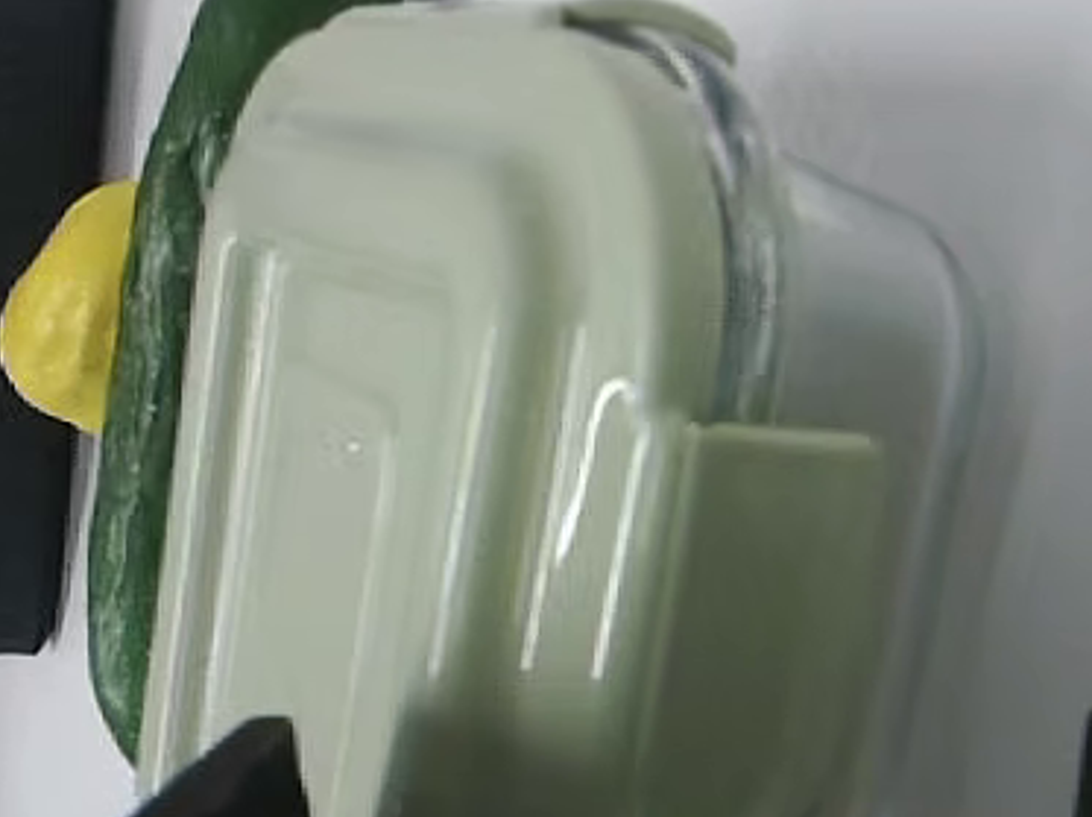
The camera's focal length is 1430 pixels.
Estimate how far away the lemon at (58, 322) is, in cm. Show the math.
True span ≈ 4.8 cm
Edges: (46, 411), (76, 202)
Span in the image = √((76 − 46)² + (411 − 202)²) = 211 px
Depth = focal length × true span ÷ span in the image = 1430 × 4.8 ÷ 211 = 32.5 cm
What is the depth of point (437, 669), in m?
0.127
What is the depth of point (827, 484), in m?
0.123
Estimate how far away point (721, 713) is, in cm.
12.2
